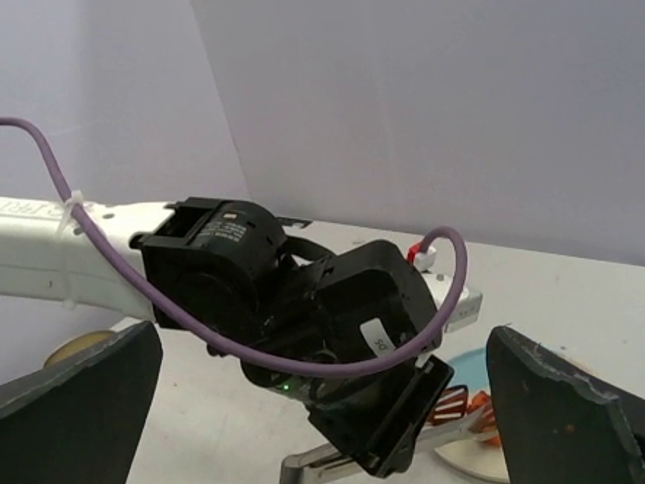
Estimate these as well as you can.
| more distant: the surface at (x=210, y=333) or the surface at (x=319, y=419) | the surface at (x=319, y=419) |
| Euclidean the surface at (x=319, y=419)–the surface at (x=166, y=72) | 852mm |
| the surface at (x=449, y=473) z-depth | 572mm |
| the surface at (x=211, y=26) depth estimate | 1117mm |
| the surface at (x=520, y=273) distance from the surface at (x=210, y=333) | 660mm |
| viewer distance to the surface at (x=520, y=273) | 865mm |
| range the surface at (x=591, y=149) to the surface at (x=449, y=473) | 494mm |
